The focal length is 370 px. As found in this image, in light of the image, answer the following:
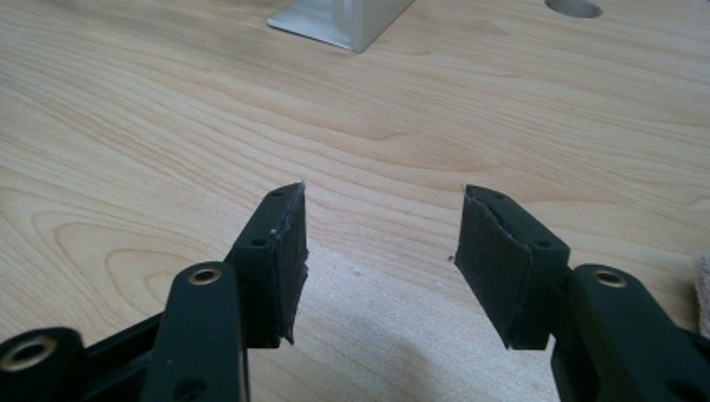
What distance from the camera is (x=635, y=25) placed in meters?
0.307

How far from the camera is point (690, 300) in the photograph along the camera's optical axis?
0.465 ft

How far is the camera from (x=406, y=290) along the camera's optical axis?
140 millimetres

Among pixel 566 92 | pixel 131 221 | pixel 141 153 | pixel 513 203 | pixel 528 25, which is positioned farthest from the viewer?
pixel 528 25

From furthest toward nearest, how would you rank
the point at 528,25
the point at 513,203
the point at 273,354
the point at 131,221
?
the point at 528,25 → the point at 131,221 → the point at 273,354 → the point at 513,203

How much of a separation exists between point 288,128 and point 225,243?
79 millimetres

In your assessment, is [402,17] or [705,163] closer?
[705,163]

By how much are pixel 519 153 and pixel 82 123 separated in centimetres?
23.9

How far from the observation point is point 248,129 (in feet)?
0.653

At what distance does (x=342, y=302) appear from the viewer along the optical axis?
136 millimetres

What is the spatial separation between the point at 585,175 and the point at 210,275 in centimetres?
18.9

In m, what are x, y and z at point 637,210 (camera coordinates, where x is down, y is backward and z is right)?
(0.004, -0.171, 0.134)

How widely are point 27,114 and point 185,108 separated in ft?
0.278

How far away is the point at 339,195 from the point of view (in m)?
0.171

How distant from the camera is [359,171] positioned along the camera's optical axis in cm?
18.1

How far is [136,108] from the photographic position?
0.685 ft

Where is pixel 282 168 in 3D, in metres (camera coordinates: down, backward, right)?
(-0.016, -0.181, -0.036)

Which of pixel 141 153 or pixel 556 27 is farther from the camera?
pixel 556 27

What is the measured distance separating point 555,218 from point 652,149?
0.293 ft

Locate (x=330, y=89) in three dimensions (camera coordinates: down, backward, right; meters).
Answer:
(-0.069, -0.227, -0.015)

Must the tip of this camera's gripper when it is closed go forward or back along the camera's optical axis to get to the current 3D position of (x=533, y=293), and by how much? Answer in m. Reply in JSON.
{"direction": "back", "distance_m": 0.038}

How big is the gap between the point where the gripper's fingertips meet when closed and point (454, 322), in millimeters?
51

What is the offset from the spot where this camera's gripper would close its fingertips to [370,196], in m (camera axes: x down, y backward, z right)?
(-0.008, -0.059, -0.001)

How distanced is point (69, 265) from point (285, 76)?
0.514ft

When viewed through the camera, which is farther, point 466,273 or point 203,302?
point 466,273

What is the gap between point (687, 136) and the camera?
0.209 meters

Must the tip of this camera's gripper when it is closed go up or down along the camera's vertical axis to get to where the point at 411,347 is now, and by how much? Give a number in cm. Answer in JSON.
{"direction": "down", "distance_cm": 4.5}
